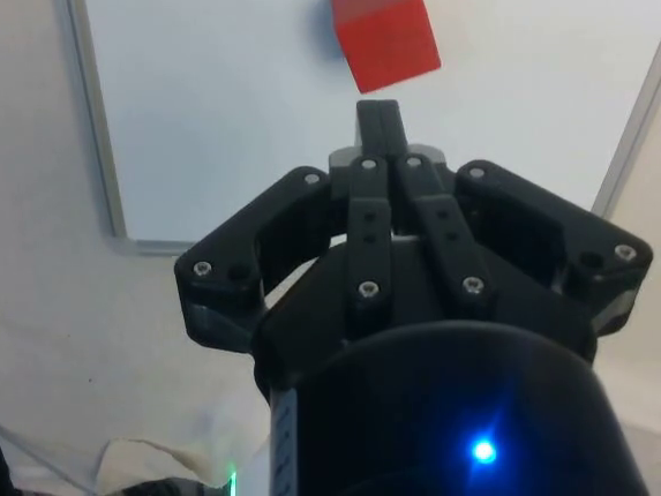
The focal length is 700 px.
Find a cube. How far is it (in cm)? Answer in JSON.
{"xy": [384, 25], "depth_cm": 37.9}
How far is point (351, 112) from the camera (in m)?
0.49
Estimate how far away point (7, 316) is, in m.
0.65
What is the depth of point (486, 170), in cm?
18.5
